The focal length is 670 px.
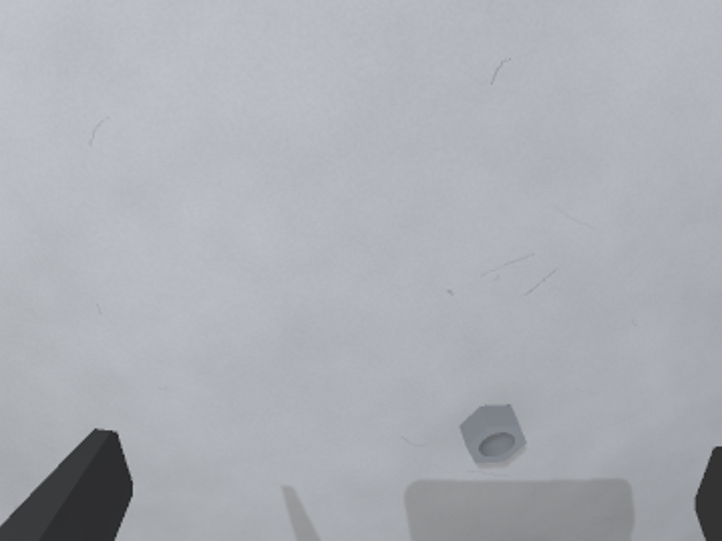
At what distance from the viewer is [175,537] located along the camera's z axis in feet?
0.67

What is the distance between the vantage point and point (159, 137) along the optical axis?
127 mm

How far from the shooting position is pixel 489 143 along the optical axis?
0.14 meters

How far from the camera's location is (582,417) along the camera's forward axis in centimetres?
19.4

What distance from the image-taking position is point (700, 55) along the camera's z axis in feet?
0.42

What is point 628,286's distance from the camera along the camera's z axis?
16.6 centimetres

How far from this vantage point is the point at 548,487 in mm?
214

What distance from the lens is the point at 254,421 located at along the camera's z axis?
17.6cm

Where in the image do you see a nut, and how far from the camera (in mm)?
(487, 425), 177 mm
